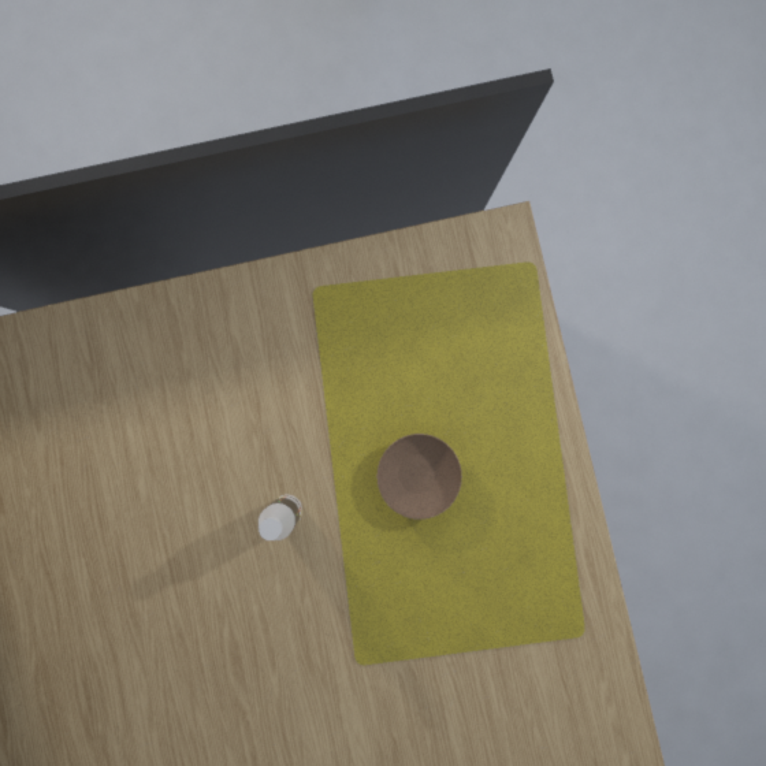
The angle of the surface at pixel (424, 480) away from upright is 90 degrees.
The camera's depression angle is 87 degrees.
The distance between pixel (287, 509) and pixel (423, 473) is 234 mm.
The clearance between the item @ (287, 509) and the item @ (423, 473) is 130 mm.
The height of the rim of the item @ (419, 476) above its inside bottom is 32 mm.
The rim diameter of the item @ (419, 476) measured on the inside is 132 mm.
